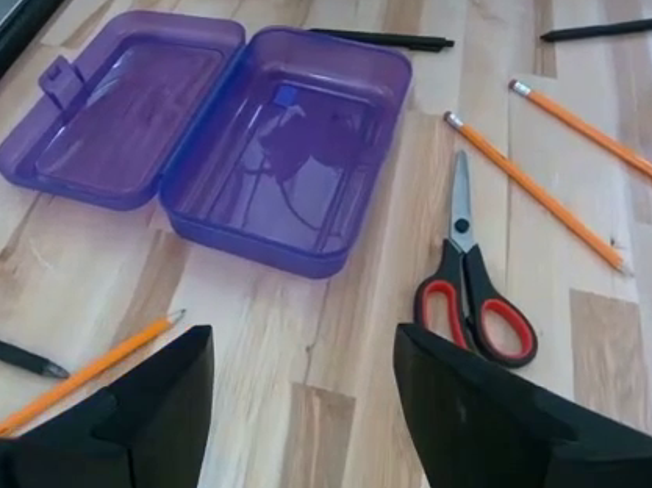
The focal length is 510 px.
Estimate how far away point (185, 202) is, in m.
0.378
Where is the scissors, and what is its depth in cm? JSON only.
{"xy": [463, 260], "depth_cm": 35.4}
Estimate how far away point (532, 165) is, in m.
0.409
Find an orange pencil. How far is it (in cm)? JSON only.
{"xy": [469, 132], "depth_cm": 42.0}
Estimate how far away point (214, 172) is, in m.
0.395
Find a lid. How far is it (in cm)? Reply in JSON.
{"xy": [88, 150], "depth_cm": 40.9}
